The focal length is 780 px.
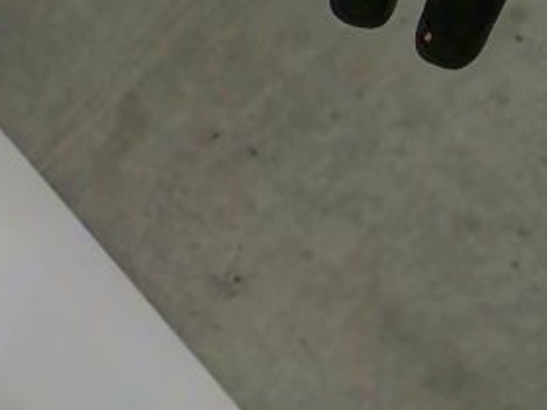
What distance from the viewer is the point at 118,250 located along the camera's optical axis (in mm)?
735

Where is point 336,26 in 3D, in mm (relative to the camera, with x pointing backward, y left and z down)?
(-714, -53, -158)

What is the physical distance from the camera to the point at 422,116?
2.305ft

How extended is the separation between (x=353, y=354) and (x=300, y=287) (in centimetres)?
7.4

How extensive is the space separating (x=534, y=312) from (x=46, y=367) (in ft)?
1.39

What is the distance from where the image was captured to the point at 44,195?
0.71 m

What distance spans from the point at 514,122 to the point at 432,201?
0.299 ft

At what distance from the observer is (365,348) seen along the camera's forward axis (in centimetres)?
70.4

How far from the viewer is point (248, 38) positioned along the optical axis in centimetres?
72.4

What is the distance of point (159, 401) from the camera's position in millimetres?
557

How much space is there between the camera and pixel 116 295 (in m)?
0.66

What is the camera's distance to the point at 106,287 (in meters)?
0.66

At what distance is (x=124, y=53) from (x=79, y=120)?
3.07 inches

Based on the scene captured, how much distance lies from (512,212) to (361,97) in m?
0.16

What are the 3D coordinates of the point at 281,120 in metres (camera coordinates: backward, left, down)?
(-0.718, -0.005, -0.076)

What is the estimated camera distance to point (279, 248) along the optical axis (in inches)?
28.18

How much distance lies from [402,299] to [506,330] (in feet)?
0.28

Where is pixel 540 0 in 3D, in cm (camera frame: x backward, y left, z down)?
(-69.3, -21.5, -16.7)
